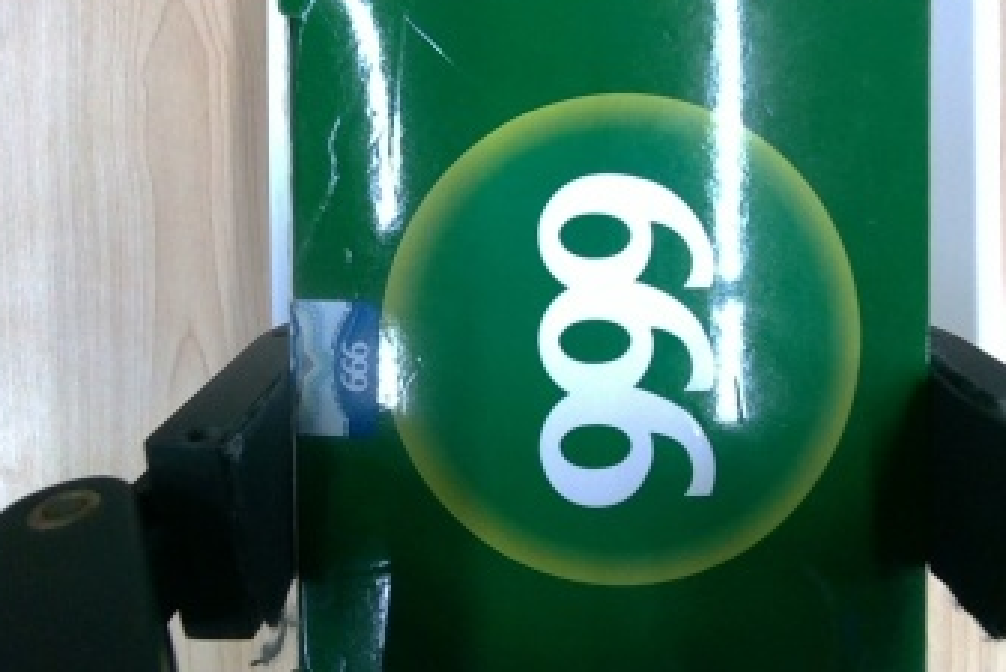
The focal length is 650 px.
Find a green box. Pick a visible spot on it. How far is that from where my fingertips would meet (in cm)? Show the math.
Where the fingertips would meet: at (596, 351), depth ≈ 11.2 cm
Green box: at (610, 141), depth ≈ 7.6 cm
Forward = object depth - fingertip depth = 7.6 - 11.2 = -3.6 cm
Right of the fingertips ≈ -0.1 cm
Down from the fingertips ≈ -2.7 cm
Distance = √(forward² + right² + down²) = √((-3.6)² + (-0.1)² + (-2.7)²) = 4.5 cm
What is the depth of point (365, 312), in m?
0.076
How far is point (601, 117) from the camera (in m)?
0.076
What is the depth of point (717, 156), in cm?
7.7
